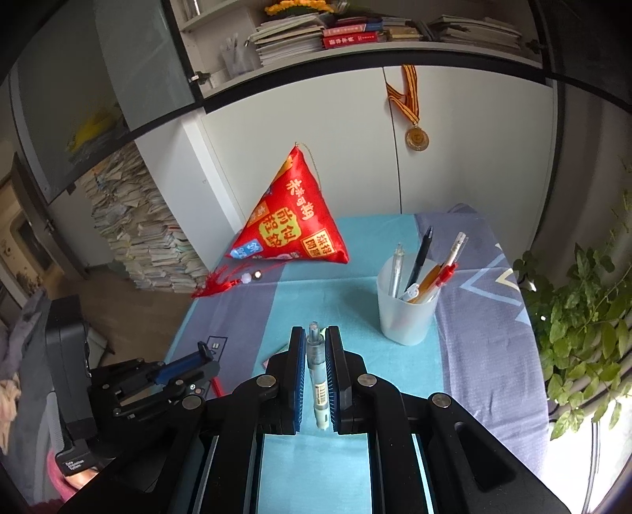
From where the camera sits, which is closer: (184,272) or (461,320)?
(461,320)

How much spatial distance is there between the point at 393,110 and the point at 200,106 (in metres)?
0.538

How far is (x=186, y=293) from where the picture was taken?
1.339m

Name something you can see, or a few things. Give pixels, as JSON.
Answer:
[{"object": "clear pen", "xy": [318, 376]}]

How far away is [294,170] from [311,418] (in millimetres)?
357

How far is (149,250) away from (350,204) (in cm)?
110.4

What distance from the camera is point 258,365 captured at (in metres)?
0.319

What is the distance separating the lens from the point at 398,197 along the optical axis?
66.3 cm

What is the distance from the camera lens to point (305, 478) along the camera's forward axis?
0.643 feet

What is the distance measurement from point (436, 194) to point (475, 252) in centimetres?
34.0

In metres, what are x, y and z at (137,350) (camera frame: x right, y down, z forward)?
(-1.033, 0.470, 1.094)

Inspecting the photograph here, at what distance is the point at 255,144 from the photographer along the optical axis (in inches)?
24.31

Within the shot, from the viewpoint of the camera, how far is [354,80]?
17.67 inches

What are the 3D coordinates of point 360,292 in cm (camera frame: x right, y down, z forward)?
(7.1, 3.4, 36.8)

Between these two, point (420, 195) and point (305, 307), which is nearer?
point (305, 307)

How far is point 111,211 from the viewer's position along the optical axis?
0.959 m

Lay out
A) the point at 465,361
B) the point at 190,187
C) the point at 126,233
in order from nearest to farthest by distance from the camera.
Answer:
the point at 465,361
the point at 190,187
the point at 126,233

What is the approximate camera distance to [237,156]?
0.651 meters
